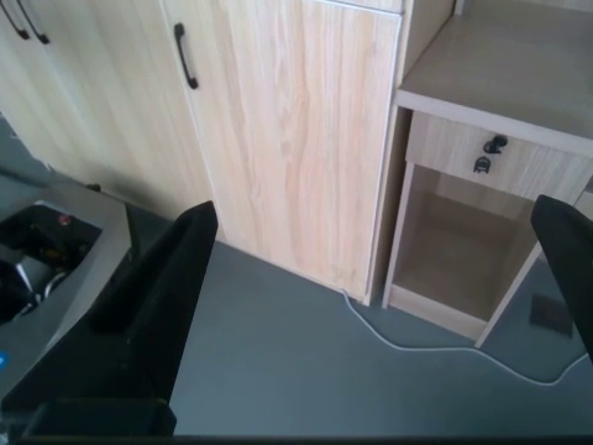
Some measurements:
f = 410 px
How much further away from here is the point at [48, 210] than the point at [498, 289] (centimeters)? ~14.1 cm
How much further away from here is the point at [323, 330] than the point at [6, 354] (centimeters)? ~19.2 cm
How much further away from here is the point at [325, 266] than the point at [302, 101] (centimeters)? ~31.0 cm
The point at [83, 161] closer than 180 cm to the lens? yep
